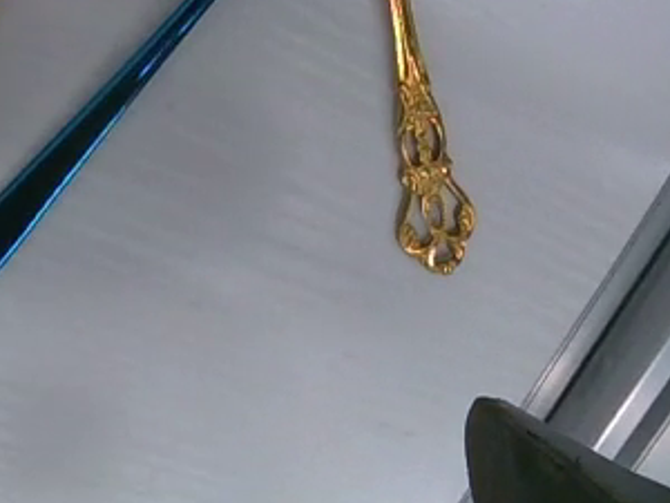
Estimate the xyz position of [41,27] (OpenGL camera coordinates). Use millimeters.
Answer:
(-62, 48, -182)

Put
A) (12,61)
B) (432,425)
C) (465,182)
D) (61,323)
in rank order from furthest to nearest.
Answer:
1. (432,425)
2. (465,182)
3. (61,323)
4. (12,61)

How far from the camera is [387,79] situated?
0.696ft

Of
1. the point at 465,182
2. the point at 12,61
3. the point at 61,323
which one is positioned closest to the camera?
the point at 12,61

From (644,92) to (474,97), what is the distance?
4.7cm

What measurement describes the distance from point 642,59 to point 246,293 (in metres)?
0.114

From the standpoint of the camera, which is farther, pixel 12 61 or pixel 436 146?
pixel 436 146

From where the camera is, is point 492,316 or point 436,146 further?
point 492,316

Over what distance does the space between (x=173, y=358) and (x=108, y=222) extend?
0.040 metres

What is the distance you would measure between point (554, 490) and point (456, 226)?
0.403ft

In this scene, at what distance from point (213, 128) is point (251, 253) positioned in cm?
3.3

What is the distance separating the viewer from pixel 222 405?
8.95 inches

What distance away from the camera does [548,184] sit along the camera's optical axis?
0.237 metres

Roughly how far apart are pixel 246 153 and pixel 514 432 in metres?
0.102

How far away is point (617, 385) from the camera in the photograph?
269 mm

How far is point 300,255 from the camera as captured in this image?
220mm

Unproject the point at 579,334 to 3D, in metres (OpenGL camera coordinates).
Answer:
(0.069, -0.024, -0.259)

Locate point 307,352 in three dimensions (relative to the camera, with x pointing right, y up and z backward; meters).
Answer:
(-0.008, -0.027, -0.230)

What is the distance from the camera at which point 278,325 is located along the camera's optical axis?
224mm

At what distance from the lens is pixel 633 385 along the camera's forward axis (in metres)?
0.270

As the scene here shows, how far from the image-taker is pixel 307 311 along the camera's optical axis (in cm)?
22.6

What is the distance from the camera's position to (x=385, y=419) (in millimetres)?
245

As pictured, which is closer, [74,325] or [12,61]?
[12,61]
